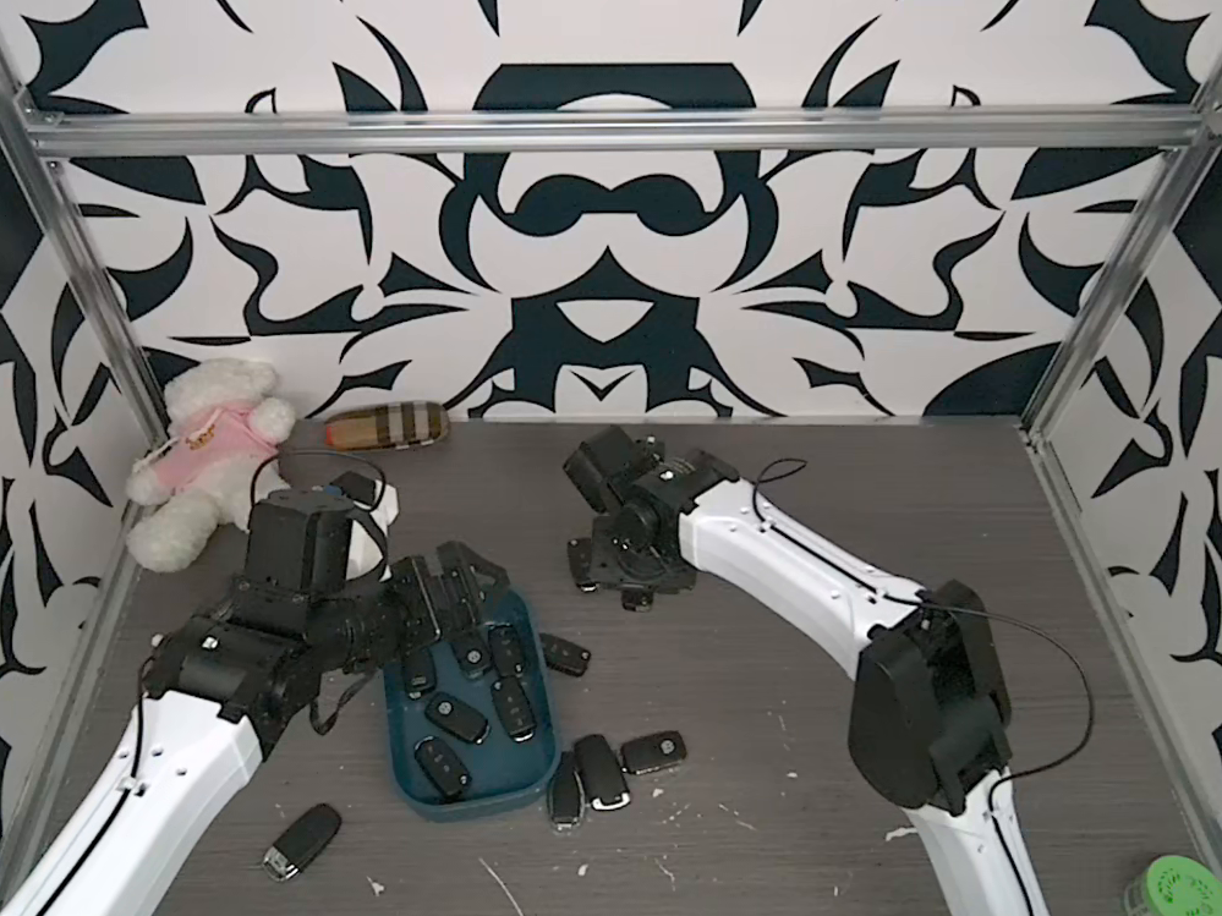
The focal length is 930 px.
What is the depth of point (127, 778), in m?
0.48
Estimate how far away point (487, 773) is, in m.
0.92
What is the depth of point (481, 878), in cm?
86.3
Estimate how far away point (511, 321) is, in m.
1.15
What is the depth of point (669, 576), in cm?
87.6
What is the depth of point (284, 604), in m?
0.58
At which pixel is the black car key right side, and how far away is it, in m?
(513, 694), 0.960 m
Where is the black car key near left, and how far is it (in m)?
(311, 838), 0.870 m
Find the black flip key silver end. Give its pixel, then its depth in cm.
(565, 804), 89.5 cm
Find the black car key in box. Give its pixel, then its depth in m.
(509, 664), 0.980 m
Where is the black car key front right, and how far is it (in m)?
(663, 751), 0.924 m
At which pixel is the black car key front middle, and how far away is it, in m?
(607, 786), 0.902 m
